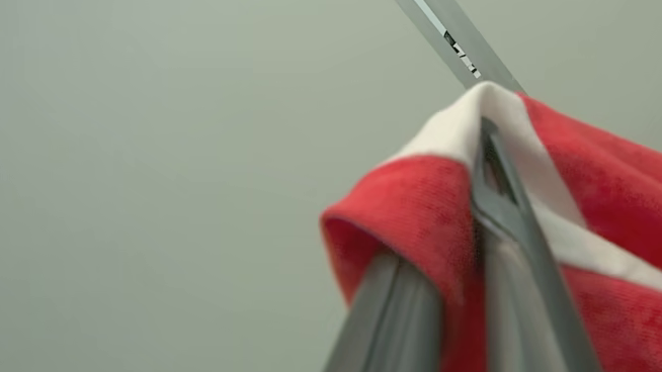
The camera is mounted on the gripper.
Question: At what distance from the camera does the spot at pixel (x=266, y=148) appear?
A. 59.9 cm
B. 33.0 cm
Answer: A.

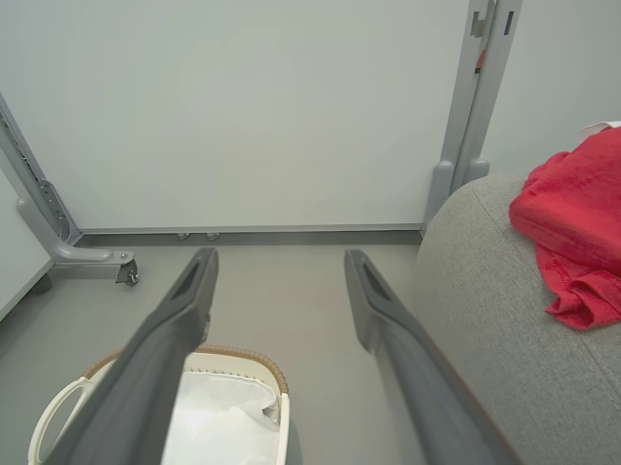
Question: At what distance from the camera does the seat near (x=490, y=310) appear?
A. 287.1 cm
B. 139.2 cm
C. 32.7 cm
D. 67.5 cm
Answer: C.

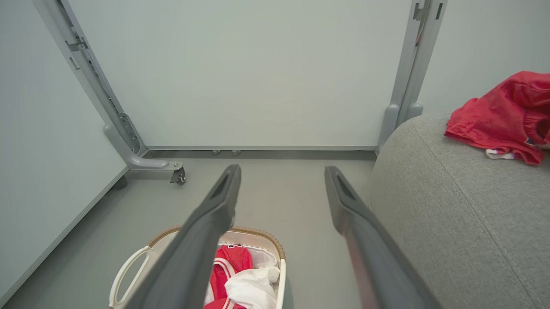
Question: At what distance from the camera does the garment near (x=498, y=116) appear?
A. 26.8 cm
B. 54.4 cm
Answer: A.

